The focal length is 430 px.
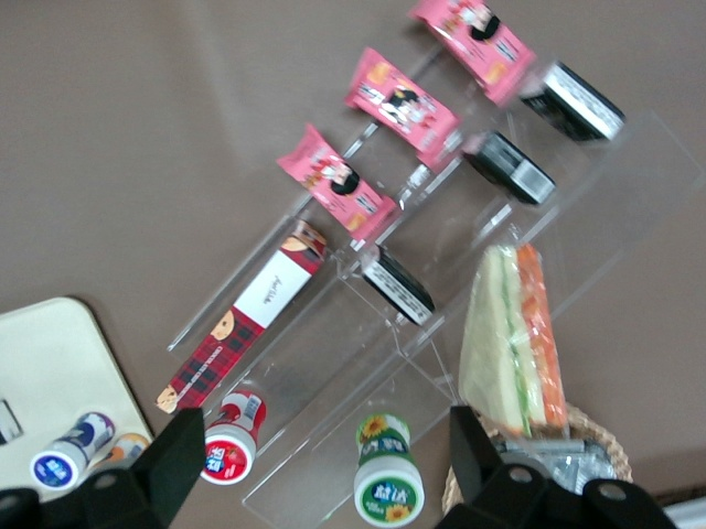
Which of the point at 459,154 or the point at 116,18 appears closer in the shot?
the point at 459,154

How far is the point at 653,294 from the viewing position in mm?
530

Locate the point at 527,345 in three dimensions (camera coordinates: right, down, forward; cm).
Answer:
(12.6, 6.0, 31.5)

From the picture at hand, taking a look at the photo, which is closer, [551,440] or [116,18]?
[116,18]

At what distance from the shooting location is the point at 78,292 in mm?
533

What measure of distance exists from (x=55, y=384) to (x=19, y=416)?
0.245 ft

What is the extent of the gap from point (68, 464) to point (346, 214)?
1.444 feet

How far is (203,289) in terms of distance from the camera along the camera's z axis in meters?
0.53

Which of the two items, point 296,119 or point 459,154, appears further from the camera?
point 296,119

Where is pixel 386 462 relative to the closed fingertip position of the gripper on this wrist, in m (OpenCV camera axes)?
(0.032, 0.103, 0.181)

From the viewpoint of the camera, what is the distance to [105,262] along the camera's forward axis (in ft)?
1.72

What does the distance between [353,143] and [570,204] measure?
0.878 feet

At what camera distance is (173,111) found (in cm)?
48.1

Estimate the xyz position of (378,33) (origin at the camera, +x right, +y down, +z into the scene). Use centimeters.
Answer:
(2.3, -25.3, 46.0)

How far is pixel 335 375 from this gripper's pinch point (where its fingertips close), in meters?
0.41

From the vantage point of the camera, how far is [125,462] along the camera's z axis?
1.755 feet

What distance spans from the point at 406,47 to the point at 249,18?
0.569ft

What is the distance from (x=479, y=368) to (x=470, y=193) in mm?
239

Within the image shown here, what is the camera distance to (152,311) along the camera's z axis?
1.768 ft

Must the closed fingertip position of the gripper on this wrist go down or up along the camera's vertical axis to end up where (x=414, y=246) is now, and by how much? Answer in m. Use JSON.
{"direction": "up", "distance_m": 0.076}

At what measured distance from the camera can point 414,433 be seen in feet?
1.35

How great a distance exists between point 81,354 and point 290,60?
0.46 m

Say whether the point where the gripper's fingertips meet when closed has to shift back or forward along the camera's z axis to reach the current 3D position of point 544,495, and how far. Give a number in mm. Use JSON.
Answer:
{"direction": "back", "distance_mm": 65}

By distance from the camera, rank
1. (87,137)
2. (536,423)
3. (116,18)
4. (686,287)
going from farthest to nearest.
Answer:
(686,287) > (87,137) > (116,18) > (536,423)

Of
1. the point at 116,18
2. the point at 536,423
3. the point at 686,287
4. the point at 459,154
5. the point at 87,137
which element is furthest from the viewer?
the point at 686,287

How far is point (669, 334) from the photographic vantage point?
54.2cm

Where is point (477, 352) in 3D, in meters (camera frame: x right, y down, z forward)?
(0.095, 0.069, 0.338)
